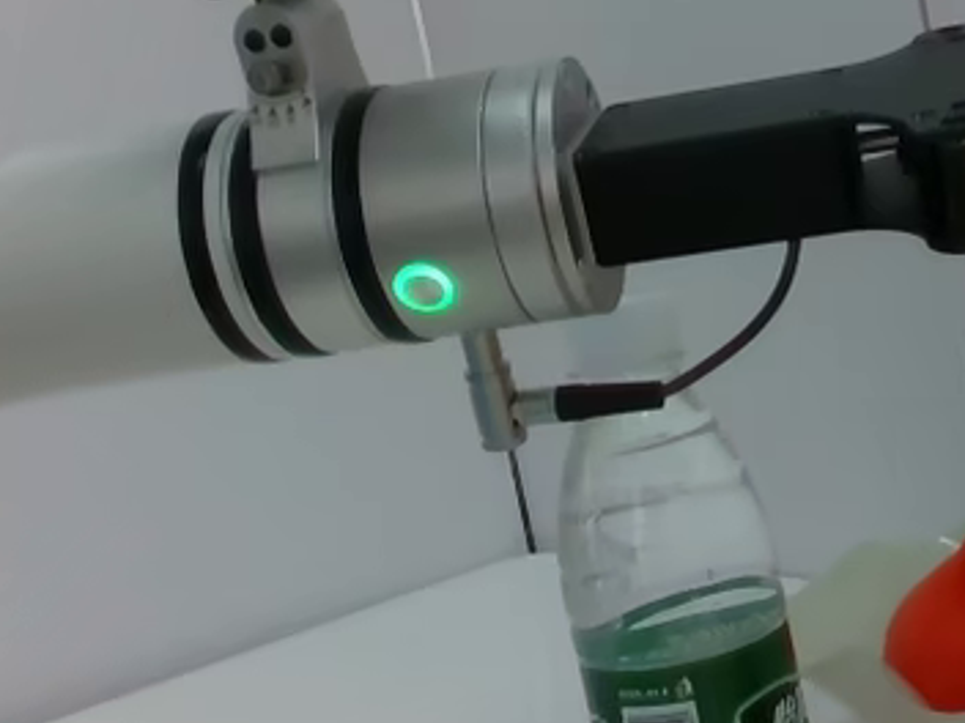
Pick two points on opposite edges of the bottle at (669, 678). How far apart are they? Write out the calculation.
Real size ~ 5.7 cm
Edges: (587, 695), (794, 653)
Size in the image = sqrt((794 - 587)**2 + (695 - 653)**2) = 211 px
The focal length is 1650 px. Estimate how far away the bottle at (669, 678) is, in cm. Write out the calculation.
Distance from the camera = focal length * real size / size in the image = 1650 * 5.7 / 211 = 44.6 cm
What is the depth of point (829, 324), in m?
0.767
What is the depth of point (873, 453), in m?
0.762
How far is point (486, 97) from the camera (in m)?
0.380
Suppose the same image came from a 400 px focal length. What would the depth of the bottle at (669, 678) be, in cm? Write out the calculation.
Distance from the camera = focal length * real size / size in the image = 400 * 5.7 / 211 = 10.8 cm
